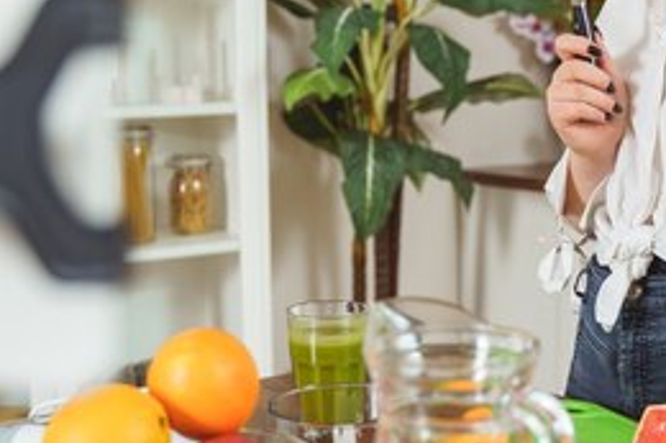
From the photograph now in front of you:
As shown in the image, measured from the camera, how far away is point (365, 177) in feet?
10.2

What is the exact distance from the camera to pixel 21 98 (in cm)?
22

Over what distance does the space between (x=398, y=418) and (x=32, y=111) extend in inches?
19.3

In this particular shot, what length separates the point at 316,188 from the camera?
367cm

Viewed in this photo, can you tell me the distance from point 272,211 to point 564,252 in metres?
2.15

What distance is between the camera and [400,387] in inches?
26.8

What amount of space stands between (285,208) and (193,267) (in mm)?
463

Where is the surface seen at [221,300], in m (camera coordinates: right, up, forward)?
(-0.28, -0.20, 3.22)

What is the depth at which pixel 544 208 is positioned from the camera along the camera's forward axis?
136 inches

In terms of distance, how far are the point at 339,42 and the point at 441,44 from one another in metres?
0.30

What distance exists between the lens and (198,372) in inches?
32.5

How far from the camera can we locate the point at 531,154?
13.1 feet

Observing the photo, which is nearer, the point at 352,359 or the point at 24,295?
the point at 24,295

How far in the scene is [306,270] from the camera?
3678 millimetres

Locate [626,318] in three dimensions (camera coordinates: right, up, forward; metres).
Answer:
(0.32, -0.11, 1.37)

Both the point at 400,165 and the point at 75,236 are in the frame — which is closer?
the point at 75,236

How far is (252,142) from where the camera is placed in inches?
122

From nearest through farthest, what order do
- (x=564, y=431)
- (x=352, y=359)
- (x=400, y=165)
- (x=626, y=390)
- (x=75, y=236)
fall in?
(x=75, y=236) → (x=564, y=431) → (x=352, y=359) → (x=626, y=390) → (x=400, y=165)

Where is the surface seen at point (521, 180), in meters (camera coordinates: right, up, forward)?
(0.51, 0.11, 3.43)

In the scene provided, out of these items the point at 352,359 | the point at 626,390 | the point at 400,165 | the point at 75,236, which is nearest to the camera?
the point at 75,236

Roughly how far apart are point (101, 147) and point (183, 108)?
8.85ft

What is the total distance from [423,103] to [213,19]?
618mm

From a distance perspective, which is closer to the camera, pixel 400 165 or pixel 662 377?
pixel 662 377
